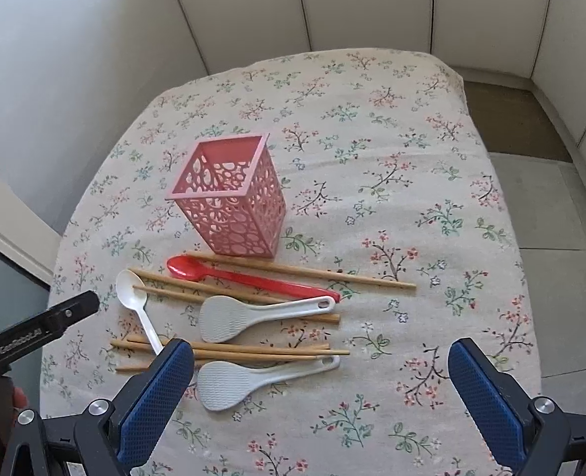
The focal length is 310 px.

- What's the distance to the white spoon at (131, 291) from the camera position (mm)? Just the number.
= 324
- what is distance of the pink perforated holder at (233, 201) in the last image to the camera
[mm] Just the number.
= 242
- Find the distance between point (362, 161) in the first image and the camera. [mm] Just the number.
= 357
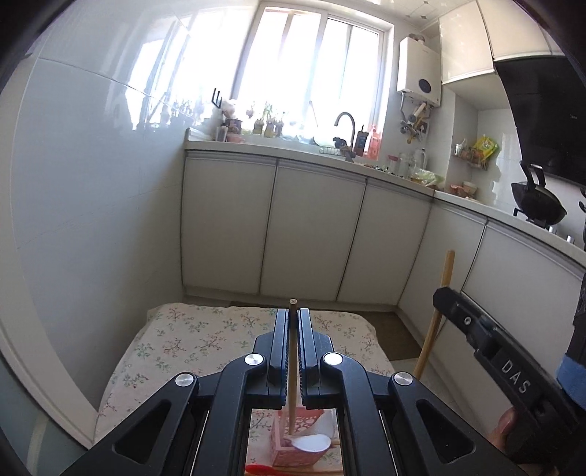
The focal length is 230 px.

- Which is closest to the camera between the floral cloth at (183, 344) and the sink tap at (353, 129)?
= floral cloth
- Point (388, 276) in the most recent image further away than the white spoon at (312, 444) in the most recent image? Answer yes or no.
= yes
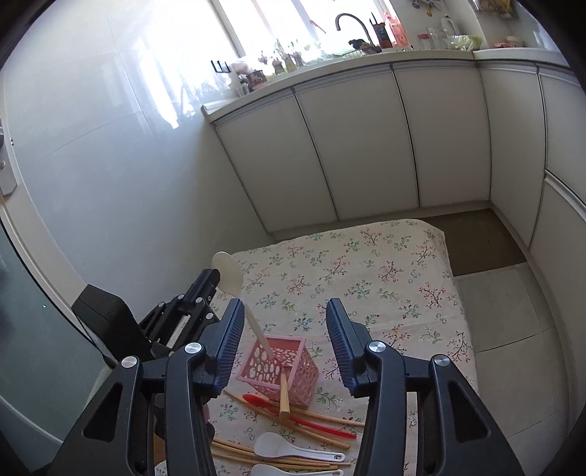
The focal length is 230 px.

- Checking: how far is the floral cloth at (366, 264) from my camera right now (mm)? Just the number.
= 464
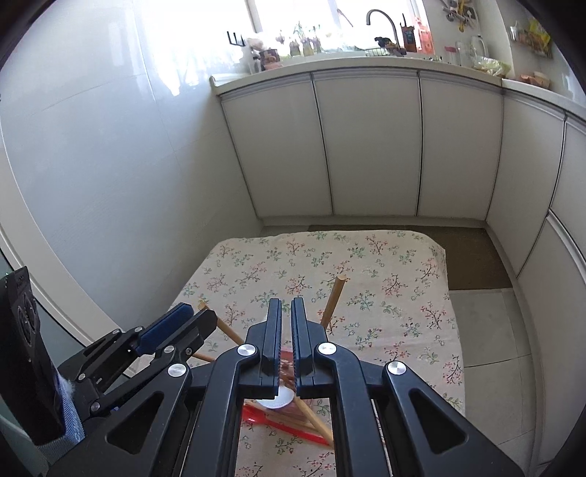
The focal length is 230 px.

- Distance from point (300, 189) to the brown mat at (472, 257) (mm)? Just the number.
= 875
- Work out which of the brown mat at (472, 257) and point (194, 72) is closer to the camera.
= point (194, 72)
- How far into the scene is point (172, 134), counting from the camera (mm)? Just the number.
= 594
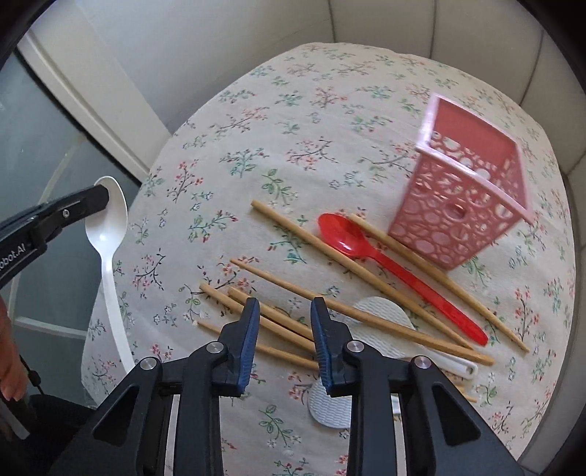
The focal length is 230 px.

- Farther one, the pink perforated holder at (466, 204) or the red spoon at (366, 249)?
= red spoon
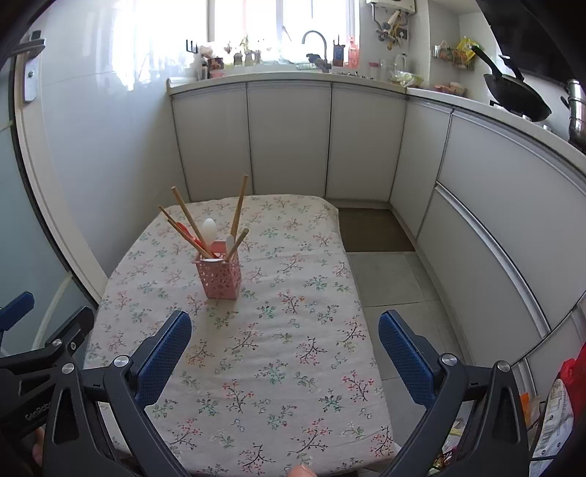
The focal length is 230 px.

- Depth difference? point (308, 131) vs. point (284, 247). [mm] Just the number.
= 423
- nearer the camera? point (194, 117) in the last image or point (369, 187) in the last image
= point (194, 117) in the last image
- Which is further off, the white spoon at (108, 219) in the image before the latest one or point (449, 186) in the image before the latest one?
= white spoon at (108, 219) in the image before the latest one
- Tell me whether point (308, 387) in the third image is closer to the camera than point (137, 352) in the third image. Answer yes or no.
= no
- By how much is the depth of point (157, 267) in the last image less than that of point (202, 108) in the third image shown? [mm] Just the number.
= 303
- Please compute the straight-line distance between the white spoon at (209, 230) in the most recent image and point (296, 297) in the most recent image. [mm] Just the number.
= 227
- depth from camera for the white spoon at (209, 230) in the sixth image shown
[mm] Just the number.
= 443
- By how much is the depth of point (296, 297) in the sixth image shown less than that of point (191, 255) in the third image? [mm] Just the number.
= 284
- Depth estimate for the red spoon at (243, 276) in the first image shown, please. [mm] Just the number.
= 300
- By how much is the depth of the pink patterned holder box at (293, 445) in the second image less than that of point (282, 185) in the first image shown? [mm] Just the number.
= 157
